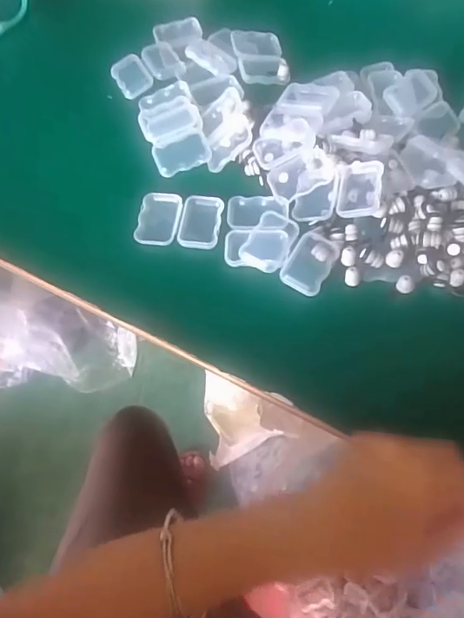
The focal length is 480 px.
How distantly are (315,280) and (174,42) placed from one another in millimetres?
359

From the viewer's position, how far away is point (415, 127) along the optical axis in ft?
1.555

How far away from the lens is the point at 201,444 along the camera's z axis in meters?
1.124

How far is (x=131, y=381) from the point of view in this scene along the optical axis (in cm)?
115.5

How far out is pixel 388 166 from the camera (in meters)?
0.457

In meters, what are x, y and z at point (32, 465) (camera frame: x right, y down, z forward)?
(-0.456, 0.359, 1.107)

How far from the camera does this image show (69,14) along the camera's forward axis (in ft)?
2.247

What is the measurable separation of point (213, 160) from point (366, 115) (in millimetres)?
154

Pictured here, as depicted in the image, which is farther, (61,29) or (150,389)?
(150,389)

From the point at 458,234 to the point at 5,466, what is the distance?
3.489 feet

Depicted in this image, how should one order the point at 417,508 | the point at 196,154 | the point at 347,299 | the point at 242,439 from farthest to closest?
the point at 242,439
the point at 196,154
the point at 347,299
the point at 417,508

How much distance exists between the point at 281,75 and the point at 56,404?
0.914 meters

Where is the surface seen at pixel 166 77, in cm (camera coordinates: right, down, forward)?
(-7.3, -25.9, 54.2)

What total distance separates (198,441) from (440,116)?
86.0 centimetres

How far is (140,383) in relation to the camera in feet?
3.791

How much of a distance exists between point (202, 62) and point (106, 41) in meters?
0.287

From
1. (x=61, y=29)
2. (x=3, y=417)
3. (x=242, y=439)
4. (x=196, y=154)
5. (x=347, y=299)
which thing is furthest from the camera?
(x=3, y=417)

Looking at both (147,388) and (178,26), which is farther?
(147,388)

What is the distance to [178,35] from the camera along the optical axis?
23.23 inches

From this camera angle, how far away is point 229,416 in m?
0.971

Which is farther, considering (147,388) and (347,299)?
(147,388)

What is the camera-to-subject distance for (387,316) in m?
0.418

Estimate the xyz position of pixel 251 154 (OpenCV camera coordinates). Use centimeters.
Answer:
(1.9, -15.0, 46.9)
